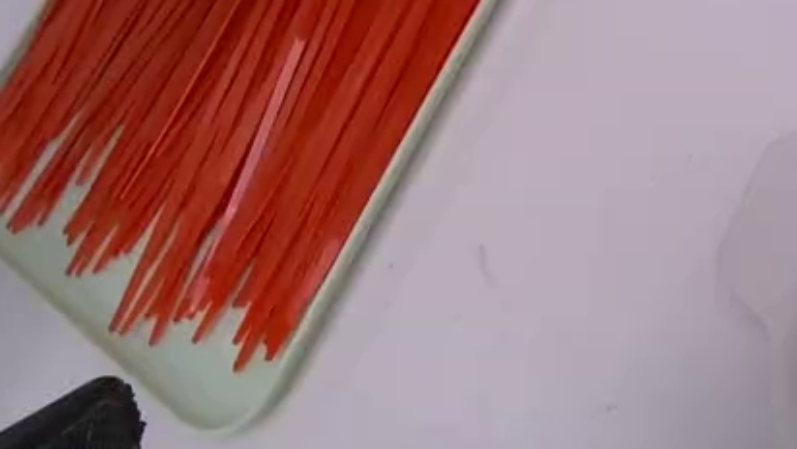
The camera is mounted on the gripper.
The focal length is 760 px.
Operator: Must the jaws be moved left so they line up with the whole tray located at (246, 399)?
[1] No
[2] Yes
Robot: 2
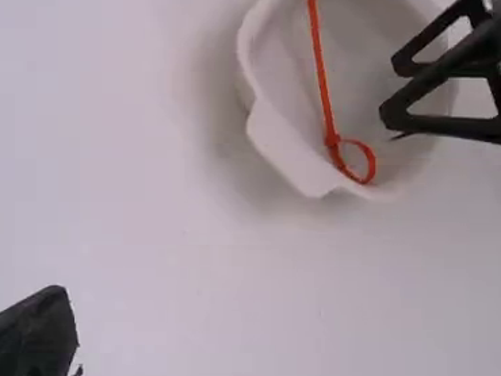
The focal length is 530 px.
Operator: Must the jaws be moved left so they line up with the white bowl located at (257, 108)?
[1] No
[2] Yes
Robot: 2
